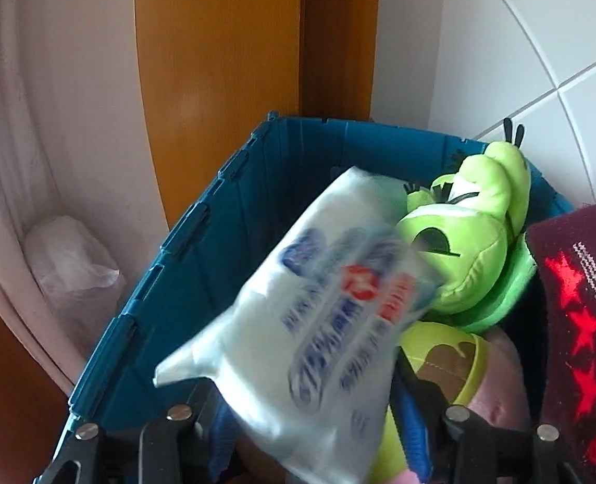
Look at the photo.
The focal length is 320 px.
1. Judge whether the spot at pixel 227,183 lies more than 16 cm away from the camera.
Yes
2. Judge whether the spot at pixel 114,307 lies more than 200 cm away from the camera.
No
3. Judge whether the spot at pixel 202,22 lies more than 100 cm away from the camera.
No
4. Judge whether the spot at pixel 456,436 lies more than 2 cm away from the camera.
Yes
